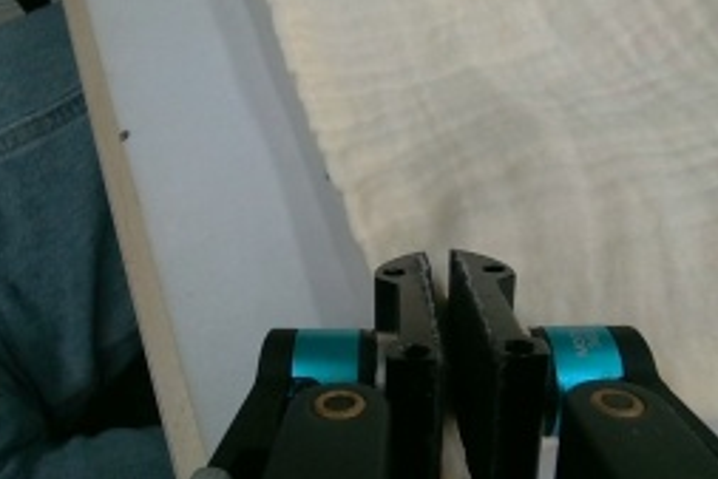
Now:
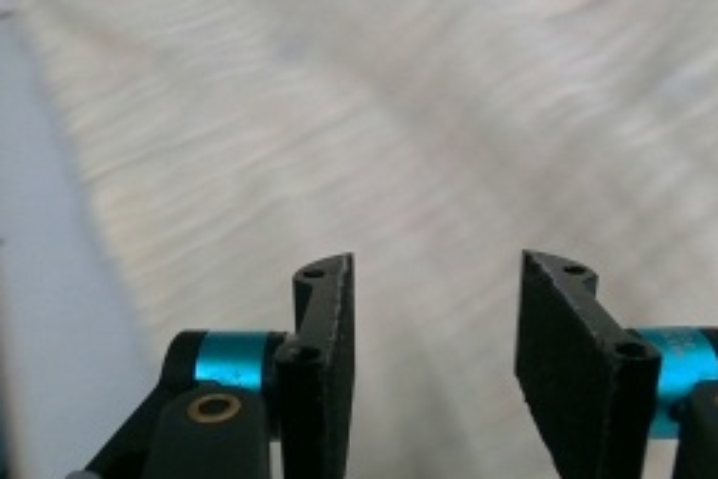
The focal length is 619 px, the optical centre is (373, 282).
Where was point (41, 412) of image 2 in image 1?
[196, 309]
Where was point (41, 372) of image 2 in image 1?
[191, 268]
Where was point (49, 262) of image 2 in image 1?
[188, 154]
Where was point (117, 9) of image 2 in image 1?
out of view
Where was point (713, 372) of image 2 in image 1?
on the gripper
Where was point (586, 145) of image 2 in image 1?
out of view
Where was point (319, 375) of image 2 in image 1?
on the gripper
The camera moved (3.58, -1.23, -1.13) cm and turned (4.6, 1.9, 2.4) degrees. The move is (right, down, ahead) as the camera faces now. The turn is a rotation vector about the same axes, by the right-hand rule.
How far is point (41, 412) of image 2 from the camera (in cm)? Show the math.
In image 1: (196, 309)
Lens distortion: small
With the camera's turn undone = (196, 309) rotated by (-4.6, -1.9, -2.4) degrees = (175, 368)
Disparity in x = 175 - 41 = 134 px
Pixels from centre = 175 - 373 = -198 px
Depth = (focal length · move right - pixels from centre · move ahead) / disparity = (619 · 3.58 - (-198) · (-1.13)) / 134 = (2216.02 - 223.74) / 134 = 1992.28 / 134 = 14.9 cm
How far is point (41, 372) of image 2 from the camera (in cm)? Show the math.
In image 1: (191, 268)
Lens distortion: small
With the camera's turn undone = (191, 268) rotated by (-4.6, -1.9, -2.4) degrees = (169, 326)
Disparity in x = 169 - 41 = 128 px
Pixels from centre = 169 - 373 = -204 px
Depth = (focal length · move right - pixels from centre · move ahead) / disparity = (619 · 3.58 - (-204) · (-1.13)) / 128 = (2216.02 - 230.52) / 128 = 1985.5 / 128 = 15.5 cm
